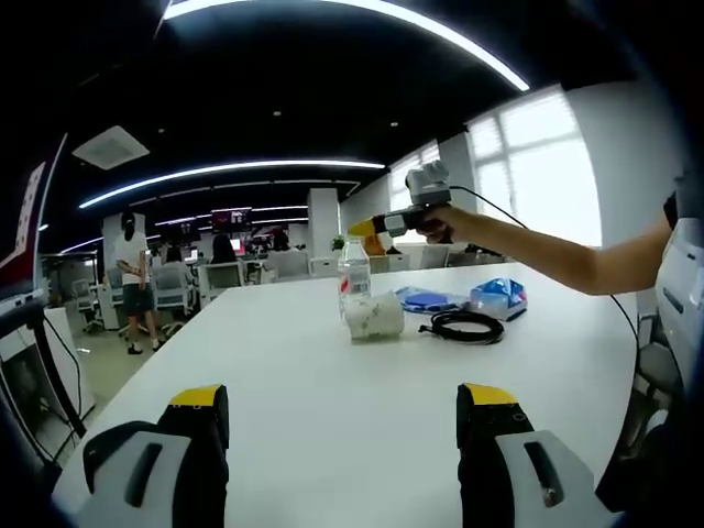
Looking at the point at (419, 443) and the point at (359, 375), what sits nearer the lens is the point at (419, 443).
Measured in 3D, the distance from the point at (527, 305) to the point at (359, 375) is 47.4 centimetres.
From the viewpoint of this photo, the point at (359, 376) is 26.1 centimetres away.
The distance from the camera to the point at (527, 305) is 45.5 centimetres.
Looking at the point at (270, 295) and the point at (513, 151), what sits nearer the lens is the point at (270, 295).
The estimated depth of the point at (458, 217) from the camera is 35.2 centimetres.
A string stretched from the point at (359, 376) to the point at (458, 217) would measure 29.2 centimetres.
